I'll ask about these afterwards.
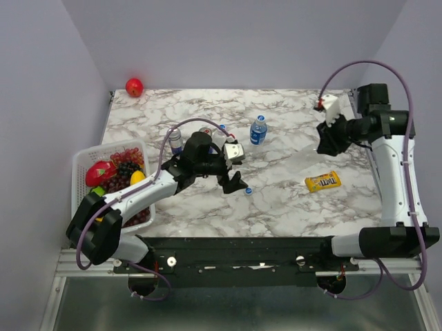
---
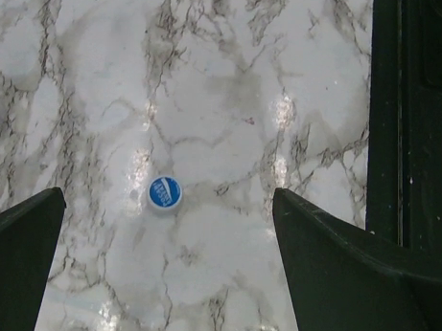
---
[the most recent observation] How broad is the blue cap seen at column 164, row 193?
Approx. 0.026 m.

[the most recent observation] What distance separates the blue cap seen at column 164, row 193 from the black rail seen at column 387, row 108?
Approx. 0.229 m.

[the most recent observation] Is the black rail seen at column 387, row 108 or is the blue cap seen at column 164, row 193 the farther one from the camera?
The black rail.

